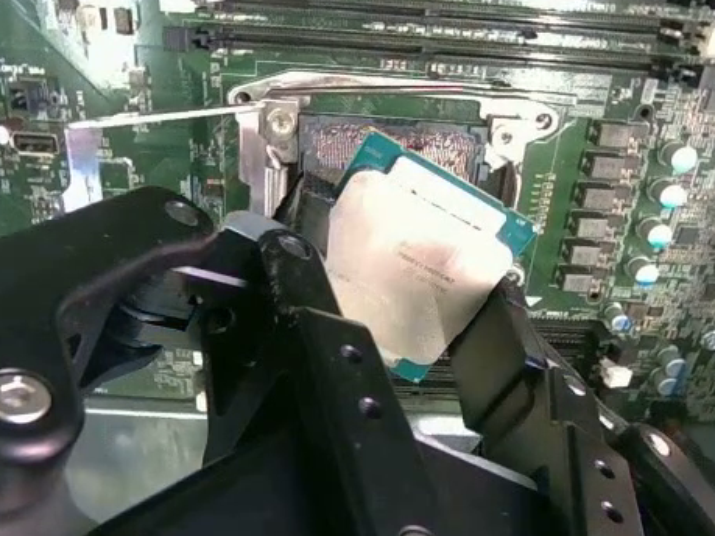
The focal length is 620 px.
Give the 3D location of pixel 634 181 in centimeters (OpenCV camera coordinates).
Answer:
(9.3, -2.9, 20.6)

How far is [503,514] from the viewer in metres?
0.085

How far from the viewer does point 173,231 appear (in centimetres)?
10.3

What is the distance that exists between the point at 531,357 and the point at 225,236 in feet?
0.222

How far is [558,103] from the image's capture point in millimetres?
195

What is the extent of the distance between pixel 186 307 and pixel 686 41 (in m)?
0.157

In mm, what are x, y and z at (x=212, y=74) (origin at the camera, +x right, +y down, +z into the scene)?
(-44, -59, 191)

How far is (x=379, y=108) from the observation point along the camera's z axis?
19.4 cm

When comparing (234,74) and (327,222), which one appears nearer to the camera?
(327,222)

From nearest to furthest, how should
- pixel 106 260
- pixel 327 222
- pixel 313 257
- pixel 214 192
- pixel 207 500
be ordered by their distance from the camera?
pixel 207 500 → pixel 106 260 → pixel 313 257 → pixel 327 222 → pixel 214 192

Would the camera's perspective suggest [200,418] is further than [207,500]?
Yes

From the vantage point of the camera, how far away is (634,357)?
0.216 metres

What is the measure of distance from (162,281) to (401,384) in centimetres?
15.1

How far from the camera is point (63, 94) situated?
0.193 m

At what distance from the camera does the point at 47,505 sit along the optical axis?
63 mm

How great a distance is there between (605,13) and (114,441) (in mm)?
219

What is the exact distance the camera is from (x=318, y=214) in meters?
0.141

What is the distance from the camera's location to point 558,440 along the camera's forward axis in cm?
10.2

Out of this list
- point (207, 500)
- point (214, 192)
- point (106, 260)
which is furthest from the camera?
point (214, 192)

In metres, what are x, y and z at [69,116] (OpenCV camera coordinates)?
(-0.091, -0.048, 0.197)

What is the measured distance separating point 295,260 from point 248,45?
0.325ft

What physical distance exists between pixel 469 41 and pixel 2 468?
0.551 feet

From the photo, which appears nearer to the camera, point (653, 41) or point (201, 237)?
point (201, 237)
